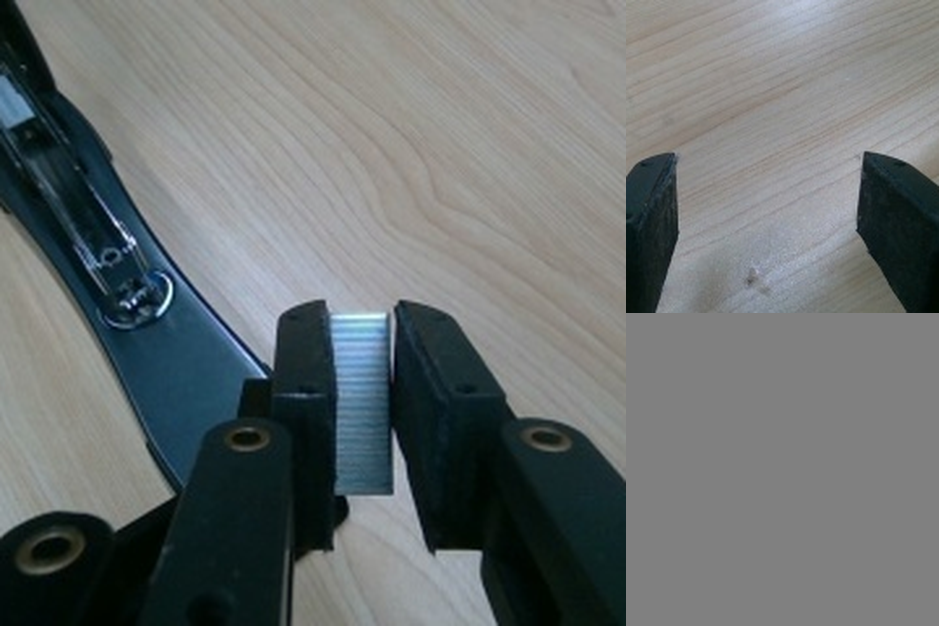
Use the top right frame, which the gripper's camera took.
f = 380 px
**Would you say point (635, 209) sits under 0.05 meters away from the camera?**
no

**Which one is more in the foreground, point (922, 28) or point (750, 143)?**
point (750, 143)

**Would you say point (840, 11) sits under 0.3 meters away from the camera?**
yes

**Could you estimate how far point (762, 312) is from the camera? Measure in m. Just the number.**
0.128

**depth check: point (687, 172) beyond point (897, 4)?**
no

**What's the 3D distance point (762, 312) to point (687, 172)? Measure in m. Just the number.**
0.063

